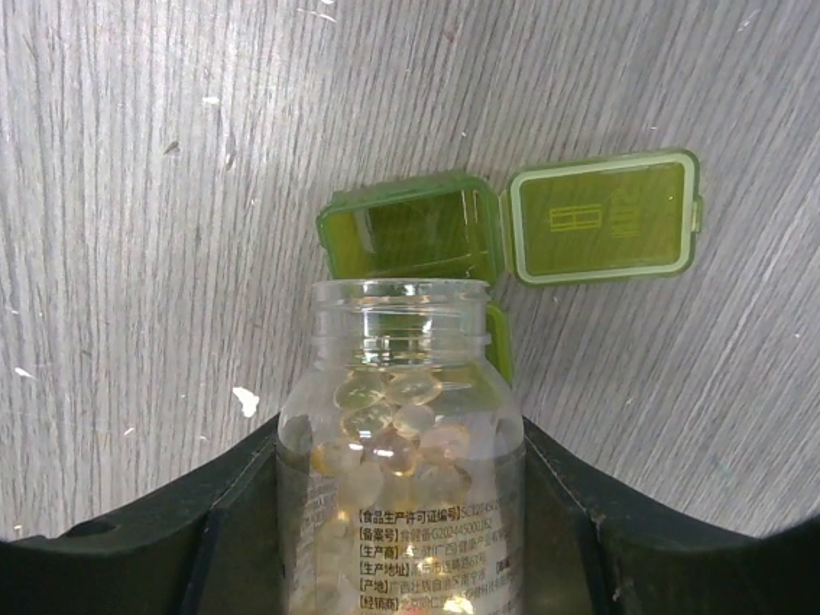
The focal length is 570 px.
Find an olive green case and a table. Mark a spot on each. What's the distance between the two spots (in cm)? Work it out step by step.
Olive green case: at (411, 233), depth ≈ 12.9 cm
Table: at (101, 217), depth ≈ 14.2 cm
Offset in the image plane ≈ 7.8 cm
Depth offset = 14.2 − 12.9 = 1.3 cm
Total distance = √(offset in the image plane² + depth offset²) = √(7.8² + 1.3²) = 7.9 cm
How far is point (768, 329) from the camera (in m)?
0.173
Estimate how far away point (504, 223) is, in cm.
13.1
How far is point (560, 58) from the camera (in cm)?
13.3
